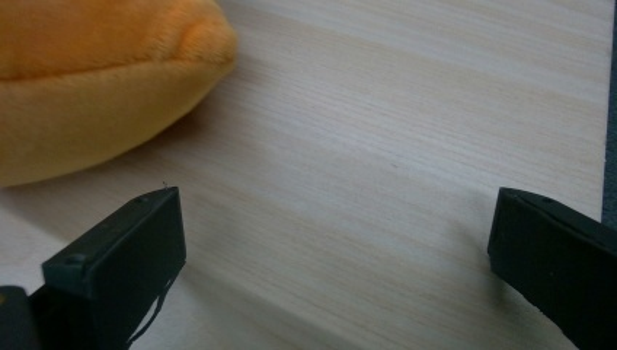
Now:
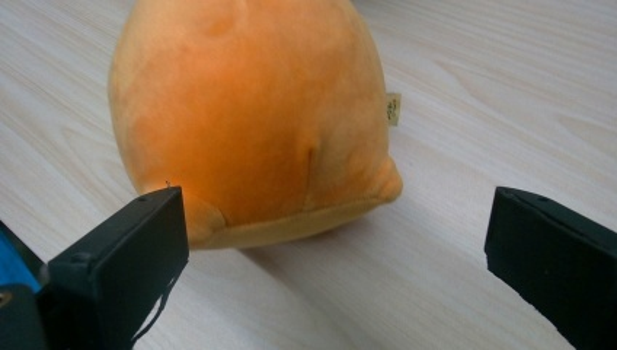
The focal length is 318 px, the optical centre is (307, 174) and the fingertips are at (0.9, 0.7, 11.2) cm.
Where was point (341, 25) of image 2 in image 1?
out of view
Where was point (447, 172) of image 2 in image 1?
[342, 54]
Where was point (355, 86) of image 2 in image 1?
out of view
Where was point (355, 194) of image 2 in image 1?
[127, 46]
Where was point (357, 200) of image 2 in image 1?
[138, 62]
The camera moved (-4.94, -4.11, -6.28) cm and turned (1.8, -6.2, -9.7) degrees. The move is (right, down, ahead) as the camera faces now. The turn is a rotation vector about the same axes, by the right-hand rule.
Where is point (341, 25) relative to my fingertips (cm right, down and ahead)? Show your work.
Match in image 1: out of view, so can't triangulate
Depth by eye ≈ 12.3 cm
Right of the camera = (x - centre x) · depth / focal length = (341 - 307) · 12.3 / 318 = 1.3 cm
Down from the camera = (y - centre y) · depth / focal length = (25 - 174) · 12.3 / 318 = -5.8 cm
From the fingertips = (right, down, depth) - fingertips = (1.3, -5.8, 12.3) - (0.9, 0.7, 11.2) = (0.4, -6.5, 1.1) cm
Between the fingers? no
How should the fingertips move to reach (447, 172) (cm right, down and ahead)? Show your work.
Match in image 1: (342, 54)
Lens distortion: small
Corrected for the turn = (342, 54) rotated by (-1.8, 6.2, 9.7) degrees = (396, 73)
Parallax in y = 73 - 172 = -99 px
Pixels from centre = 73 - 174 = -101 px
Depth = (focal length · move down - pixels from centre · move ahead) / parallax = (318 · (-4.11) - (-101) · (-6.28)) / (-99) = (-1306.98 - 634.28) / (-99) = -1941.26 / (-99) = 19.6 cm
Right of the camera = (x - centre x) · depth / focal length = (447 - 307) · 19.6 / 318 = 8.6 cm
Down from the camera = (y - centre y) · depth / focal length = (172 - 174) · 19.6 / 318 = -0.1 cm
From the fingertips = (right, down, depth) - fingertips = (8.6, -0.1, 19.6) - (0.9, 0.7, 11.2) = (7.7, -0.8, 8.4) cm
Between the fingers? no
